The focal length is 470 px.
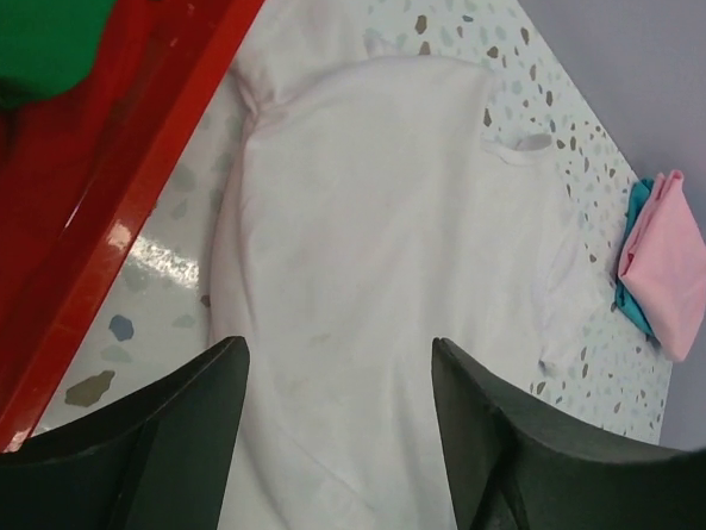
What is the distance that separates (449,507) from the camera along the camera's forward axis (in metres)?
0.433

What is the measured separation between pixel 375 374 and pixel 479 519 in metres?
0.295

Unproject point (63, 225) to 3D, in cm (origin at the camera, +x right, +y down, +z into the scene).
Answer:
(-14.1, -1.9, 22.7)

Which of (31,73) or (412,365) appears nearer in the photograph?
(31,73)

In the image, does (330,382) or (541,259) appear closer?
(330,382)

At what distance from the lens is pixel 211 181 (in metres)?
0.300

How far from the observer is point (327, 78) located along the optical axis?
13.73 inches

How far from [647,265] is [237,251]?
0.567m

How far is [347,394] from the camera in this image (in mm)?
363

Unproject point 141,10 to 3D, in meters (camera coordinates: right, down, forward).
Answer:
(-0.105, -0.126, 0.231)

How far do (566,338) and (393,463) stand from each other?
294mm

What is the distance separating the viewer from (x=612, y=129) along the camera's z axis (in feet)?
2.115

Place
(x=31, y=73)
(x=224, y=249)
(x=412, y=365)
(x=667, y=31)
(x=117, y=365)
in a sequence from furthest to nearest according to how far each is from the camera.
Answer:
(x=667, y=31)
(x=412, y=365)
(x=224, y=249)
(x=117, y=365)
(x=31, y=73)

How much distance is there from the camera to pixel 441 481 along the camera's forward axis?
0.427 metres

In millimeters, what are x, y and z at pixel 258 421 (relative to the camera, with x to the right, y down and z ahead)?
(-64, 107, 318)

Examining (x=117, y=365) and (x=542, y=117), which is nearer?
(x=117, y=365)

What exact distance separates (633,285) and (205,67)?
61.1 centimetres

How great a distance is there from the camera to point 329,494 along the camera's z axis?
352 millimetres

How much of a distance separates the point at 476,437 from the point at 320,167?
28.4 cm

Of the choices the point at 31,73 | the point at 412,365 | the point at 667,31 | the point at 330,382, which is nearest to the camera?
the point at 31,73

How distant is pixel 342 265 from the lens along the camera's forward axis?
0.360m

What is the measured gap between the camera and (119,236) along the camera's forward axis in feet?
0.650

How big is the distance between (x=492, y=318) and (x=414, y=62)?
25.7 centimetres
